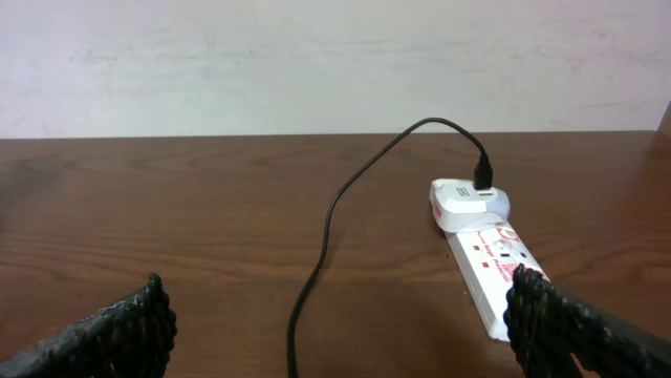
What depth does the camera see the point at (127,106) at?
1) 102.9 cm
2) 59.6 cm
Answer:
2)
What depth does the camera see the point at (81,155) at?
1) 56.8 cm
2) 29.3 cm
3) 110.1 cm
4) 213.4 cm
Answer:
1)
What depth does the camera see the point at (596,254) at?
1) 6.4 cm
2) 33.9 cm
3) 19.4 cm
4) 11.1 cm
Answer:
2)
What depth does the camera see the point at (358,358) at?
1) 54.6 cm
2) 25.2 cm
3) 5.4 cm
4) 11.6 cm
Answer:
2)
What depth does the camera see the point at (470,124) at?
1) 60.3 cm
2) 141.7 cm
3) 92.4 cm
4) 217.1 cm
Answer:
1)
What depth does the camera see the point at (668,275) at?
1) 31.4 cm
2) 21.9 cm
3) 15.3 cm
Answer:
1)
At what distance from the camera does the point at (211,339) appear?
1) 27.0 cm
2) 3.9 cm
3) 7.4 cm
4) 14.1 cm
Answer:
1)
